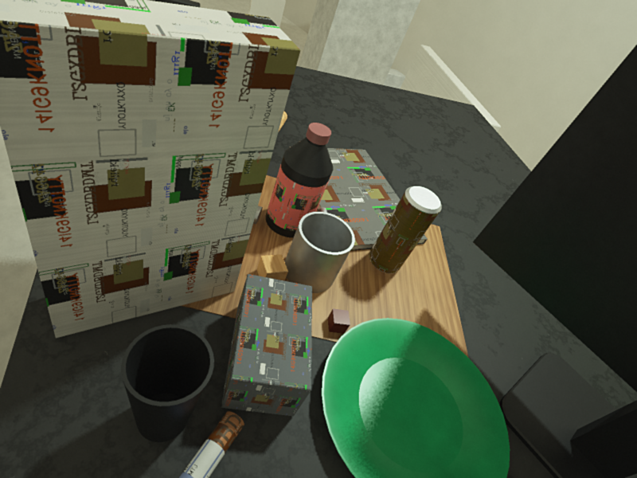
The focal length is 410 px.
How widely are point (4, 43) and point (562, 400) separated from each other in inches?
26.19

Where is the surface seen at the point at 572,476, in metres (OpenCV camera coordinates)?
(0.291, 0.272, 0.464)

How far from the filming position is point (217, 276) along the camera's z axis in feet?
1.518

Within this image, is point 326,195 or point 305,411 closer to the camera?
point 305,411

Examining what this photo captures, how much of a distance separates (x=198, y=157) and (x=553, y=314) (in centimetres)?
44.9

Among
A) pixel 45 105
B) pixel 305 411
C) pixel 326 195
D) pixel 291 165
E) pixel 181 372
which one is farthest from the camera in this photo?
pixel 326 195

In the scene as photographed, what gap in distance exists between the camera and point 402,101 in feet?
3.599

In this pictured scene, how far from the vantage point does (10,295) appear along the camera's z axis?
1351 millimetres

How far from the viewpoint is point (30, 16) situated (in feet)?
0.707

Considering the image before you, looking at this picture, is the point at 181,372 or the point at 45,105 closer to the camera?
the point at 45,105

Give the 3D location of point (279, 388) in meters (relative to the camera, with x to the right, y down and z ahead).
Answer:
(-0.036, 0.138, 0.376)

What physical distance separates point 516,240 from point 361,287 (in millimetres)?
211

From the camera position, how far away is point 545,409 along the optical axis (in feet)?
1.702

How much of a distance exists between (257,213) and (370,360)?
0.833 feet

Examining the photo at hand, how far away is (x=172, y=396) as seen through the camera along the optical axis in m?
0.397

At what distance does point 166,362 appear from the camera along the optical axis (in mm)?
364

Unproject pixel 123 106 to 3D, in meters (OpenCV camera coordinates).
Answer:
(-0.128, -0.087, 0.266)

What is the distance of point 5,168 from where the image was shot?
1.709 meters

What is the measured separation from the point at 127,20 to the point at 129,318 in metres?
0.304

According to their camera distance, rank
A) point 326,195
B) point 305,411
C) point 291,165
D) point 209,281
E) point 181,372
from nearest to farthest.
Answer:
point 181,372
point 305,411
point 209,281
point 291,165
point 326,195

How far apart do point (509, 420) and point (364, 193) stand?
1.325 ft

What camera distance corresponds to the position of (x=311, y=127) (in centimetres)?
51.2

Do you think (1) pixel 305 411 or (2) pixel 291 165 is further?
(2) pixel 291 165
